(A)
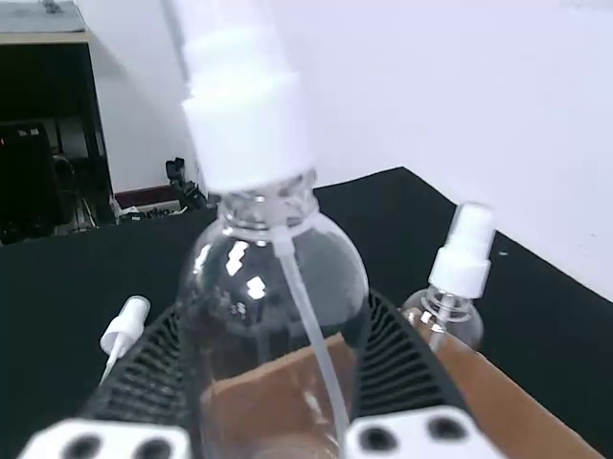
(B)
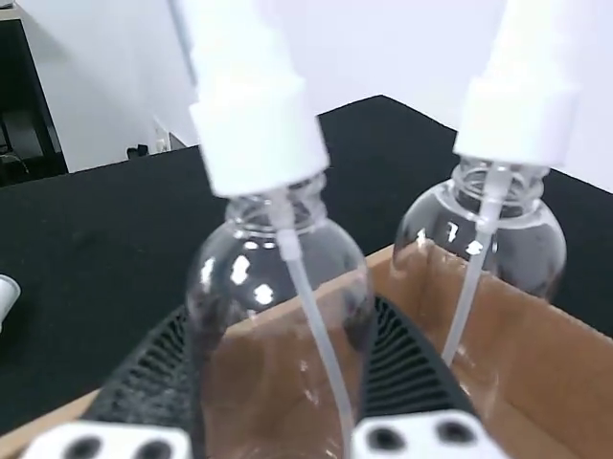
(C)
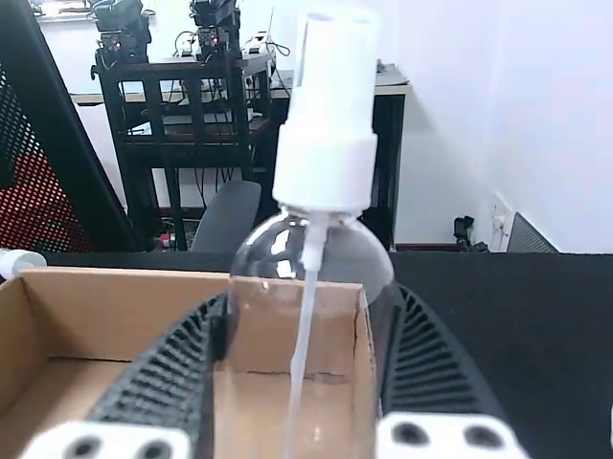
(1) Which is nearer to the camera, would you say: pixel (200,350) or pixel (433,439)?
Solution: Pixel (433,439).
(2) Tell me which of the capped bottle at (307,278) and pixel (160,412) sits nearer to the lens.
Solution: Pixel (160,412).
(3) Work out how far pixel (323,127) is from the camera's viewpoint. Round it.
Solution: About 10 cm.
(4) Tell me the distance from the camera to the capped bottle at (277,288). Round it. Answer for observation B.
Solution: About 10 cm.
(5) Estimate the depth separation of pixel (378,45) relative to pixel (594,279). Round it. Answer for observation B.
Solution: About 24 cm.
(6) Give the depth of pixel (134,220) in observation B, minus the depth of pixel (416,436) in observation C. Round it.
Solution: 15 cm.
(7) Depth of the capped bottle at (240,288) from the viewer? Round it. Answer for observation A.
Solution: About 10 cm.
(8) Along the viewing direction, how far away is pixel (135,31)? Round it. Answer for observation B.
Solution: About 106 cm.
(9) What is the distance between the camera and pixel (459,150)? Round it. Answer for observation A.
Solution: About 51 cm.
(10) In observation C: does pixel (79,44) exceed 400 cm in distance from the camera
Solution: No.
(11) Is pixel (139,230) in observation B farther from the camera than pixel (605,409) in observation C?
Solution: Yes.
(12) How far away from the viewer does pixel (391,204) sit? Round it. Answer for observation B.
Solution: About 27 cm.
